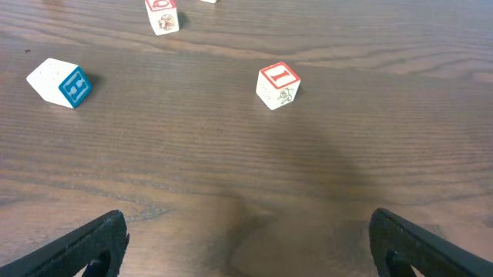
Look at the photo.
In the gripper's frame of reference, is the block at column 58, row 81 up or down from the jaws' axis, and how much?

Go 27 mm up.

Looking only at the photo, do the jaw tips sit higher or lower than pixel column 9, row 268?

In the photo, the jaw tips appear higher than pixel column 9, row 268.

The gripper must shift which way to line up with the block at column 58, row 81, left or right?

Looks like left.

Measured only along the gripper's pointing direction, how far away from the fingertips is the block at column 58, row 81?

About 141 mm, forward only.

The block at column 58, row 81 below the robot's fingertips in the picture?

No.

